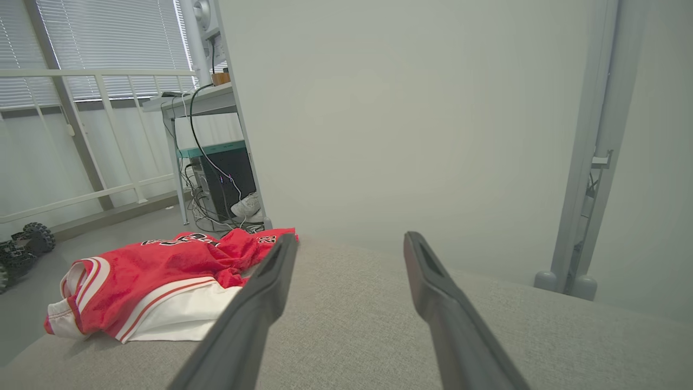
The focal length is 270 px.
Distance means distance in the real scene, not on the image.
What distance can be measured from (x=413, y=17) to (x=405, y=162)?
304mm

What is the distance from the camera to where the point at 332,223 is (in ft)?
2.923

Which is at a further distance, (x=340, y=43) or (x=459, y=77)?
(x=340, y=43)

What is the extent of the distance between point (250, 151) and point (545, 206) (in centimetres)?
92.5

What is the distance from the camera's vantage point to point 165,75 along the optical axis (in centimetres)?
228.9

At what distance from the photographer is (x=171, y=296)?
320 mm

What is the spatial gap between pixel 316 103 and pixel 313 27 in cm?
18.3

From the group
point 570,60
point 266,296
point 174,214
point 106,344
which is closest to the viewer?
point 266,296

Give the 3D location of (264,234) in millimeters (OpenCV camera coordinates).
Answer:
(-167, 37, 544)

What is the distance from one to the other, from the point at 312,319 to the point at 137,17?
299.9 cm

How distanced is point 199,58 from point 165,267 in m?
1.208

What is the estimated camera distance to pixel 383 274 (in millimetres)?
404

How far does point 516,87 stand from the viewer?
1.603ft

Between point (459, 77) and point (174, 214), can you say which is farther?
point (174, 214)

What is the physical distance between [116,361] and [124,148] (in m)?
2.617

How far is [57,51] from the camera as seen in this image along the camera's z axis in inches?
68.62

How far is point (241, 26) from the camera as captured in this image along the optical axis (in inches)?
32.27

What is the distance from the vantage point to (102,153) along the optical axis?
2.094 metres

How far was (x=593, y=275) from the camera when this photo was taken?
0.527 metres

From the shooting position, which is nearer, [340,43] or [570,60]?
[570,60]

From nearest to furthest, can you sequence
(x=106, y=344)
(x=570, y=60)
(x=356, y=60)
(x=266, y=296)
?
1. (x=266, y=296)
2. (x=106, y=344)
3. (x=570, y=60)
4. (x=356, y=60)

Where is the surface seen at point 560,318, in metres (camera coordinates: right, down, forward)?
(0.238, 0.113, 0.290)

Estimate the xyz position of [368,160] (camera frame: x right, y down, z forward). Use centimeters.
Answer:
(5.9, -15.3, 72.5)
